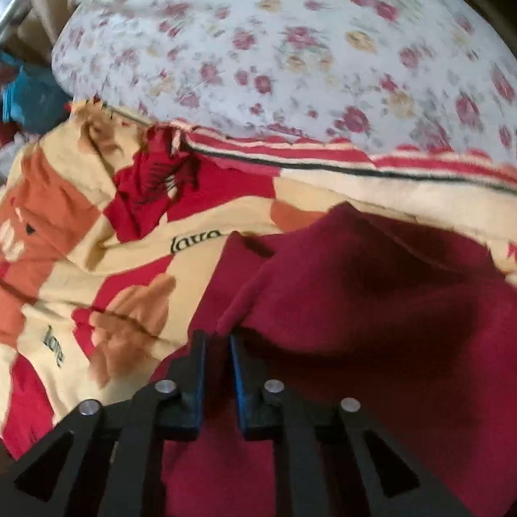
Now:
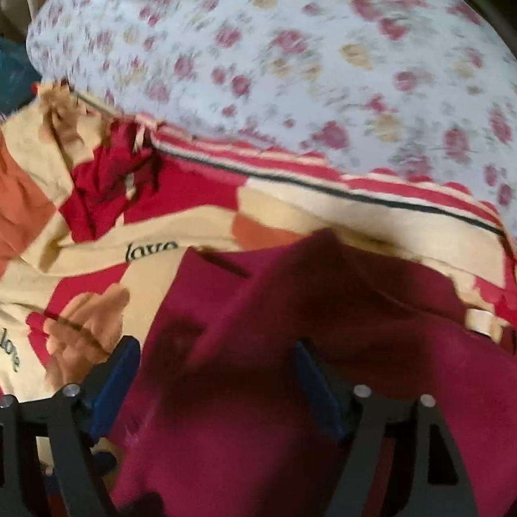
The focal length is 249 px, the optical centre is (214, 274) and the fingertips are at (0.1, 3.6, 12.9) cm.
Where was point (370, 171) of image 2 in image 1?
[394, 149]
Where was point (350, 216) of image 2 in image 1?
[381, 194]
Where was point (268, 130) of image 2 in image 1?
[294, 122]
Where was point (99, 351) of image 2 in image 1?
[146, 336]
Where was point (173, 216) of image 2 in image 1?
[214, 209]
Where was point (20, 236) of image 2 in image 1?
[65, 239]
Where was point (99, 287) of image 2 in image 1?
[145, 279]
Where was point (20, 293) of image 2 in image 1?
[66, 291]
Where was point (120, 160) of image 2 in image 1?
[160, 164]
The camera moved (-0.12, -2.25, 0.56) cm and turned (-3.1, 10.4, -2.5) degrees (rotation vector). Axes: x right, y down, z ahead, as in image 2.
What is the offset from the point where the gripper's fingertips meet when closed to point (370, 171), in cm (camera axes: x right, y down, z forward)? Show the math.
Same point in image 1: (394, 149)
Lens distortion: too large to triangulate
Estimated depth ≈ 16.3 cm
Right of the camera ≈ 12.9 cm
Down from the camera ≈ -8.5 cm
Offset = (right, down, depth) - fingertips = (12.9, -8.5, 16.3) - (0.1, 3.6, 12.9) = (12.8, -12.1, 3.4) cm
Between the fingers? no
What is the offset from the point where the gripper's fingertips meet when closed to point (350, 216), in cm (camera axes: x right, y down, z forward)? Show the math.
Same point in image 1: (381, 194)
Lens distortion: too large to triangulate
Estimated depth ≈ 17.0 cm
Right of the camera ≈ 10.7 cm
Down from the camera ≈ -4.5 cm
Offset = (right, down, depth) - fingertips = (10.7, -4.5, 17.0) - (0.1, 3.6, 12.9) = (10.6, -8.1, 4.1) cm
Between the fingers? no
